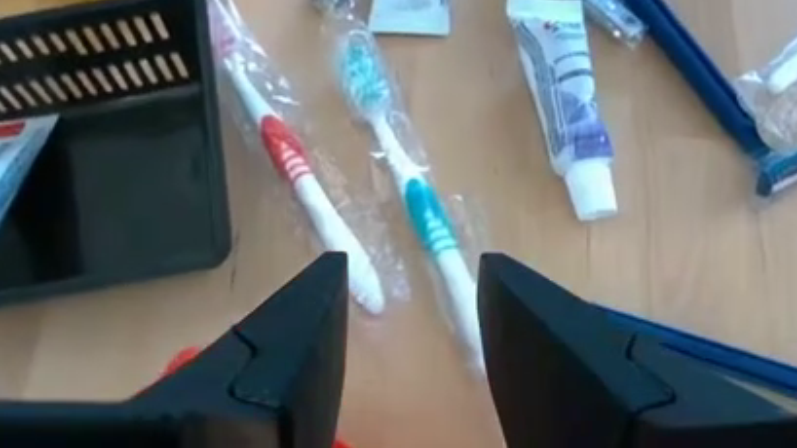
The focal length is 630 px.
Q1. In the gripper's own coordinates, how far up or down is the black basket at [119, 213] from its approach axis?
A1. down by 5.3 centimeters

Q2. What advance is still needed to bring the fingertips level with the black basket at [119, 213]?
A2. 14.7 centimeters

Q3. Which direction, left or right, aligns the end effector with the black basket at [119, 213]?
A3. left

